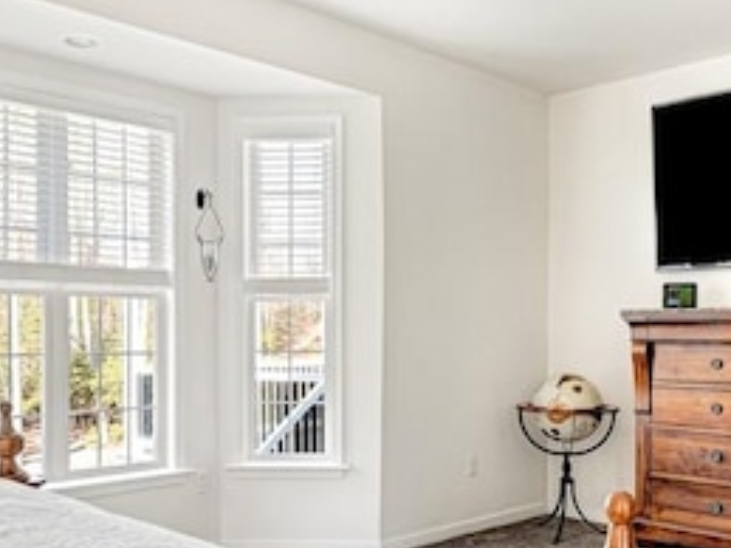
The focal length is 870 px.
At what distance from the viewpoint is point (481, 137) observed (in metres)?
5.13

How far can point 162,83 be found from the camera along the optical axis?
4.31 m

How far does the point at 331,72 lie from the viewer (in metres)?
4.32

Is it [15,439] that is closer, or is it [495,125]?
[15,439]

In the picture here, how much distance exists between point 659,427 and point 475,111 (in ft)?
6.68

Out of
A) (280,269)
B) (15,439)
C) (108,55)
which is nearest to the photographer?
(15,439)

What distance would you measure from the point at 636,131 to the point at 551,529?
2351 mm

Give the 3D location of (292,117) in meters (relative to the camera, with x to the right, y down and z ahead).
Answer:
(-0.39, -0.81, 4.59)

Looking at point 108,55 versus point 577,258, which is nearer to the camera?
point 108,55

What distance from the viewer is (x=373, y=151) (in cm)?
458

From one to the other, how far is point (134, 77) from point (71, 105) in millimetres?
335

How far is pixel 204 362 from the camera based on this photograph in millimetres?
4440

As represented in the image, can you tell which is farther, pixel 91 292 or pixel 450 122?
pixel 450 122

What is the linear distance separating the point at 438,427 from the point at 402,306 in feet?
2.39

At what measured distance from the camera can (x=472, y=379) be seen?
4.98 m

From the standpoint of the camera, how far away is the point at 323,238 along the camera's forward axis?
181 inches

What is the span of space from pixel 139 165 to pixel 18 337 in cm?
103

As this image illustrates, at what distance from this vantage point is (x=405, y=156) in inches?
184

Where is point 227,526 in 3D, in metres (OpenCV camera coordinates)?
(-0.72, 1.32, 4.44)

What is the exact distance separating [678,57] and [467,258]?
1560 millimetres

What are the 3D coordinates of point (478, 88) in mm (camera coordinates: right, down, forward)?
(647, -1059, 5135)

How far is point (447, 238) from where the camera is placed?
4.87 m

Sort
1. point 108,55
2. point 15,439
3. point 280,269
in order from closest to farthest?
point 15,439 < point 108,55 < point 280,269
